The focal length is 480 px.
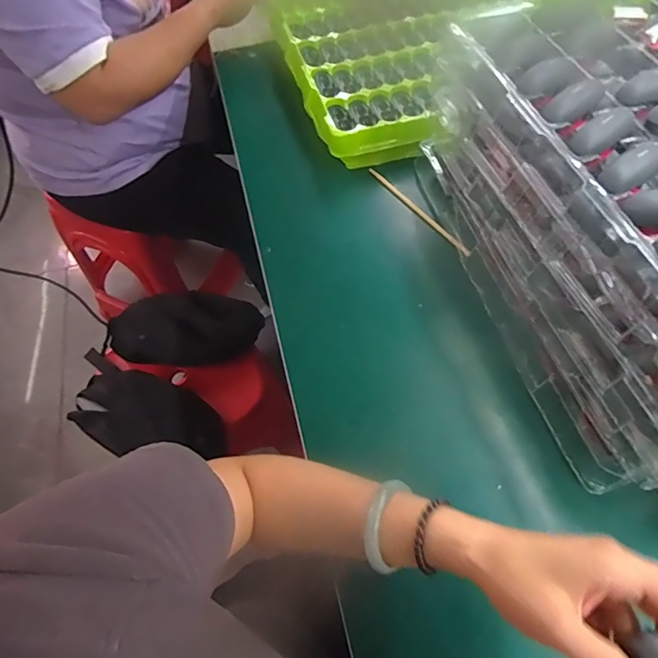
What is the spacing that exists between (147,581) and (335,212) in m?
0.504

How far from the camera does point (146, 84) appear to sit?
0.722 metres

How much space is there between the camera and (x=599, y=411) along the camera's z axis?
419 mm

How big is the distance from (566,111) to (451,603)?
415 millimetres

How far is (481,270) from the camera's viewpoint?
54.2 centimetres

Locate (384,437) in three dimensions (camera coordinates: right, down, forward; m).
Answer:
(0.057, 0.110, 0.487)

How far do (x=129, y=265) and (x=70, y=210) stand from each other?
0.621ft

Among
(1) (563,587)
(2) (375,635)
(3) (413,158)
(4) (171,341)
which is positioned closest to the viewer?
(1) (563,587)

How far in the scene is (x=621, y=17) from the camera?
48.4cm

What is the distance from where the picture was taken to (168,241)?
116.0 cm

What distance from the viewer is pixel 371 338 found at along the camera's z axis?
21.07 inches

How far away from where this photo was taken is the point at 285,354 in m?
0.522

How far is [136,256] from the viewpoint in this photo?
116.9cm

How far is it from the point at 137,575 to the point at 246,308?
0.626 meters

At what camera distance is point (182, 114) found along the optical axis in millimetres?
886

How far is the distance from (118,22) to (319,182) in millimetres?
397

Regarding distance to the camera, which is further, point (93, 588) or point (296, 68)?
point (296, 68)

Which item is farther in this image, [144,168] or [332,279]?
[144,168]

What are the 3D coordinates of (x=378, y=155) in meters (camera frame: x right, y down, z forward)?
(0.066, -0.233, 0.644)

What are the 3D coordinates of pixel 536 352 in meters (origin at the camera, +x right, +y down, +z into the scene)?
(0.204, 0.023, 0.472)

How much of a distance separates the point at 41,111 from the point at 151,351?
428mm

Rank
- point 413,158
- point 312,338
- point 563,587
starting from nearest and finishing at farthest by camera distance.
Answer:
point 563,587
point 312,338
point 413,158

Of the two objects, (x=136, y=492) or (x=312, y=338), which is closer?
(x=136, y=492)
